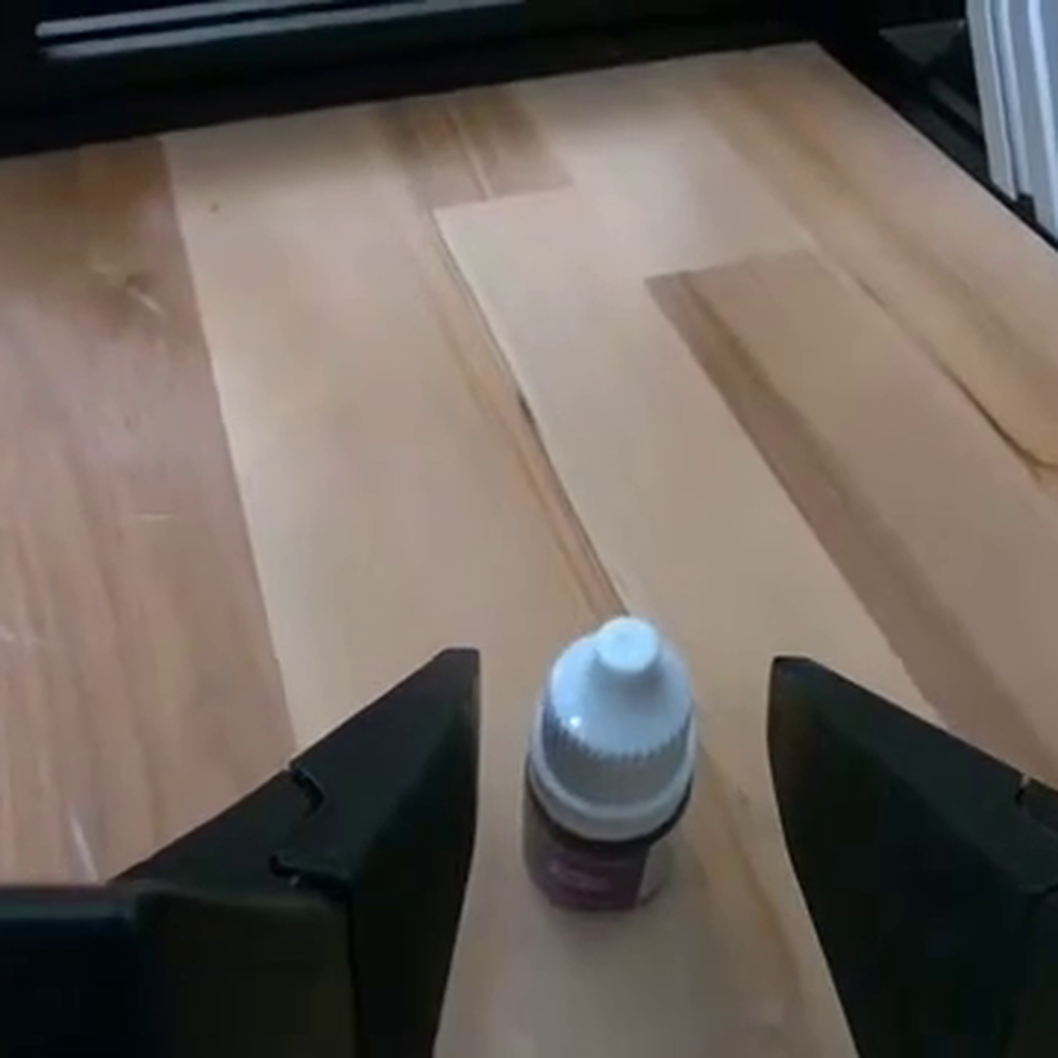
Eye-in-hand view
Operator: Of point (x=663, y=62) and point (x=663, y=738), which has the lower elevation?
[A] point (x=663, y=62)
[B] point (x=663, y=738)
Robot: A
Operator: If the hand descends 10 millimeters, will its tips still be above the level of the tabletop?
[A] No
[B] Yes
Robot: B
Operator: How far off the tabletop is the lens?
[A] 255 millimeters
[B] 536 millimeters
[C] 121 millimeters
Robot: C
